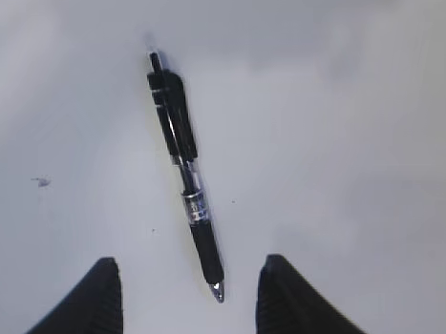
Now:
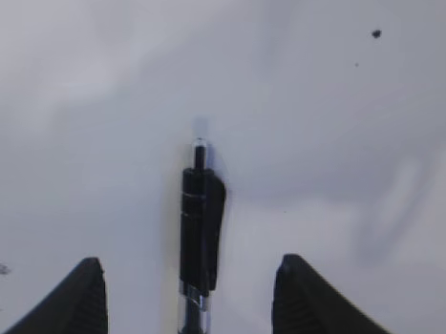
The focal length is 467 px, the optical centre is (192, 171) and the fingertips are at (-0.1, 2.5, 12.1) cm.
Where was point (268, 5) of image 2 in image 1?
out of view
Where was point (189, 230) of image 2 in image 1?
[164, 117]
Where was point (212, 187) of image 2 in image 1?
[171, 80]
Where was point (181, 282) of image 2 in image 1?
[172, 156]
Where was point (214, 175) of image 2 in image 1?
[169, 71]
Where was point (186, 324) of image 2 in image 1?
[185, 185]
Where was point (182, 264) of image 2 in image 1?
[168, 144]
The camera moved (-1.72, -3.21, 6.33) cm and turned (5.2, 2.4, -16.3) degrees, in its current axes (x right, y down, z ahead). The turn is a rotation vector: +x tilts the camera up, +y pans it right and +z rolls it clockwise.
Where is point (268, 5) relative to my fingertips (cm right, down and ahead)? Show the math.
Match in image 1: out of view, so can't triangulate
Estimated depth ≈ 16.0 cm
Right of the camera = (x - centre x) × depth / focal length = (268 - 192) × 16.0 / 467 = 2.6 cm
Down from the camera = (y - centre y) × depth / focal length = (5 - 171) × 16.0 / 467 = -5.7 cm
From the fingertips = (right, down, depth) - fingertips = (2.6, -5.7, 16.0) - (-0.1, 2.5, 12.1) = (2.7, -8.2, 3.9) cm
Between the fingers? no
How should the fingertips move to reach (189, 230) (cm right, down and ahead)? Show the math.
Match in image 1: (164, 117)
Lens distortion: small
With the camera's turn undone = (164, 117) rotated by (-5.2, -2.4, 16.3) degrees = (155, 151)
Disparity in y = 151 - 230 = -79 px
Pixels from centre = 151 - 171 = -20 px
Depth = (focal length × move down - pixels from centre × move ahead) / disparity = (467 × (-3.21) - (-20) × 6.33) / (-79) = (-1499.07 - (-126.6)) / (-79) = -1372.47 / (-79) = 17.4 cm
Right of the camera = (x - centre x) × depth / focal length = (189 - 192) × 17.4 / 467 = -0.1 cm
Down from the camera = (y - centre y) × depth / focal length = (230 - 171) × 17.4 / 467 = 2.2 cm
From the fingertips = (right, down, depth) - fingertips = (-0.1, 2.2, 17.4) - (-0.1, 2.5, 12.1) = (0.0, -0.3, 5.3) cm
Between the fingers? no
